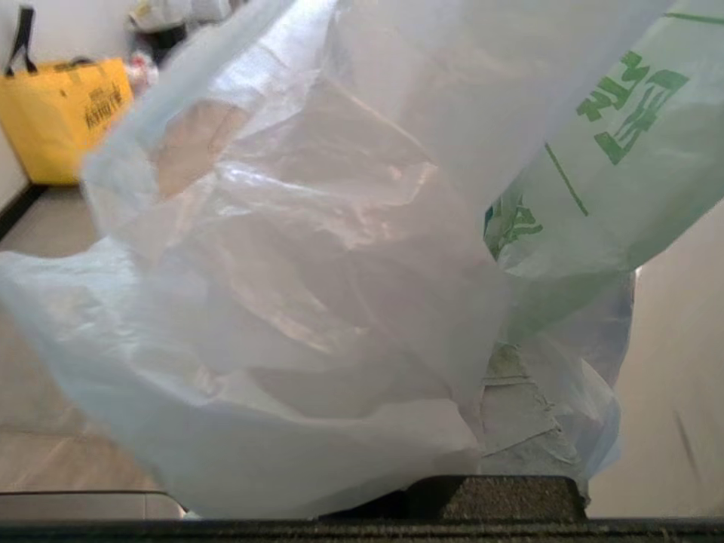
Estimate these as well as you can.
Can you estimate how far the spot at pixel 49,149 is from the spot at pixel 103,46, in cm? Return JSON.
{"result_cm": 51.0}

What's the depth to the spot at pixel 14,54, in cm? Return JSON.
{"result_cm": 116.0}

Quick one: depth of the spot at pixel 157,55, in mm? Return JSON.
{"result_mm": 1630}

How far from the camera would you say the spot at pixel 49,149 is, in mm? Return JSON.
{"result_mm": 1157}

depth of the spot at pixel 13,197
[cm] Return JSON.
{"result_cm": 119.1}

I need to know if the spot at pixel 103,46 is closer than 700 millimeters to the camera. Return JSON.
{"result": false}

